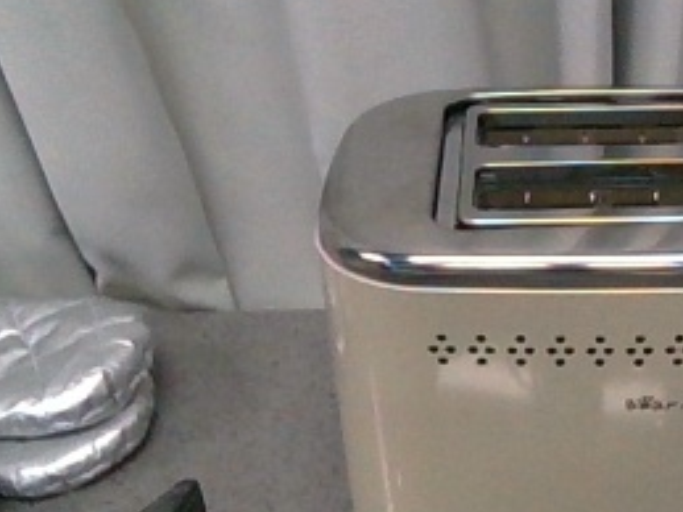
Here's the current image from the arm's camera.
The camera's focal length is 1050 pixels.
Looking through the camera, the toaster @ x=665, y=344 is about 0.338 meters away.
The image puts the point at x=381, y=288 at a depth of 0.354 meters.
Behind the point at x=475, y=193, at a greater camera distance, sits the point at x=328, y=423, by 0.183 meters.
